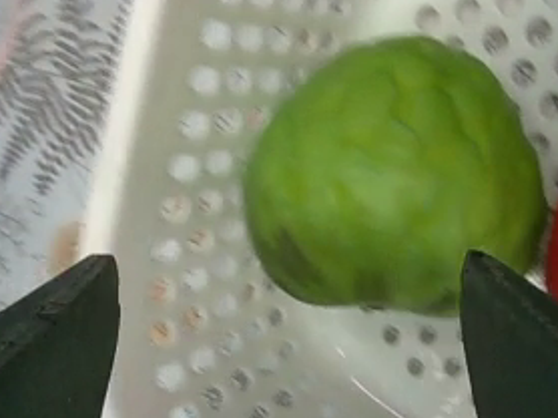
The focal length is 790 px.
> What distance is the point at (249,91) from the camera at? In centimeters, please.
Approximately 21.0 centimeters.
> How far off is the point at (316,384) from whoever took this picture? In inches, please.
Looks like 9.9 inches.
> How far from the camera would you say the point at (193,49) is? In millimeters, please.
187 millimeters from the camera.
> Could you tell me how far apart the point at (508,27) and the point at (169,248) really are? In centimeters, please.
About 11.2 centimeters, straight-line.
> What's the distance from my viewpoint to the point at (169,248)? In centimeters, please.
20.8 centimeters.
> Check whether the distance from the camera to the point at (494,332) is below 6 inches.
yes
